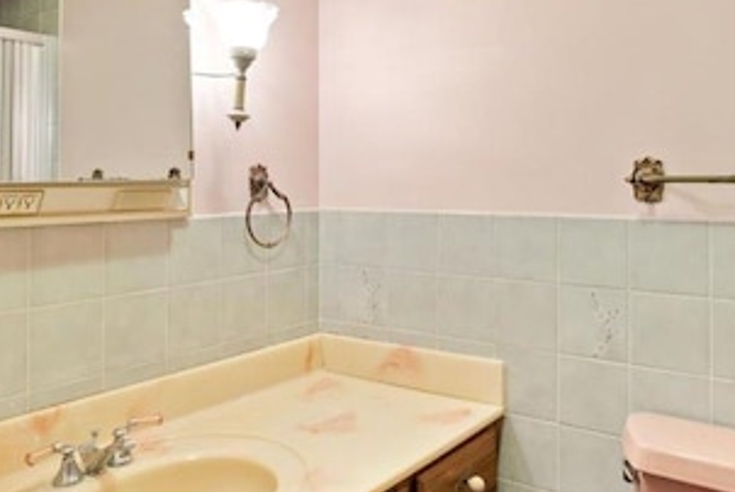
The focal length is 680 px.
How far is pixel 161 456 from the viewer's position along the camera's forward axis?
1.30 metres

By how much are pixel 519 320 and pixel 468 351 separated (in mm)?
153

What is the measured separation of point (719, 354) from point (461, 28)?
0.88 meters

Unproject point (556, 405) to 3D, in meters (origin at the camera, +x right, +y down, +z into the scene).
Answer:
(0.41, 0.34, 1.50)

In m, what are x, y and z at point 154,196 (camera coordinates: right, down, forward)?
(-0.45, -0.11, 1.44)

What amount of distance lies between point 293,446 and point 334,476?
0.16m

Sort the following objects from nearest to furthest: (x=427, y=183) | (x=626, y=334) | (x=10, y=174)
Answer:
(x=10, y=174) → (x=626, y=334) → (x=427, y=183)

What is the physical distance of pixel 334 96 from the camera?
5.90ft

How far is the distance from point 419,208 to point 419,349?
0.34 metres

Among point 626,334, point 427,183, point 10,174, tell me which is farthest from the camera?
point 427,183

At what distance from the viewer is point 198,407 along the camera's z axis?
1.53 meters

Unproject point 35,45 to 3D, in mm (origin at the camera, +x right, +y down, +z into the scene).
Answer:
(-602, -367, 1219)

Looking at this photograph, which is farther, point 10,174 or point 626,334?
point 626,334

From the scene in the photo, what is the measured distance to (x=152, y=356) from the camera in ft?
4.80

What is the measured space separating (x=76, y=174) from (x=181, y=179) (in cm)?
24

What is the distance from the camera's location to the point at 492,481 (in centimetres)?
157

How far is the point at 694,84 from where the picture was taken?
1.30 metres

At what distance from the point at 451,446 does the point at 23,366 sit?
805 mm

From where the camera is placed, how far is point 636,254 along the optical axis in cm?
138

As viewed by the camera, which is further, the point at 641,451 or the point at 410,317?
the point at 410,317

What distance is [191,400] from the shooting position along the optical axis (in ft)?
4.98

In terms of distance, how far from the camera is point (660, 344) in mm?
1372

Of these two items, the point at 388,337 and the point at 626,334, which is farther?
the point at 388,337
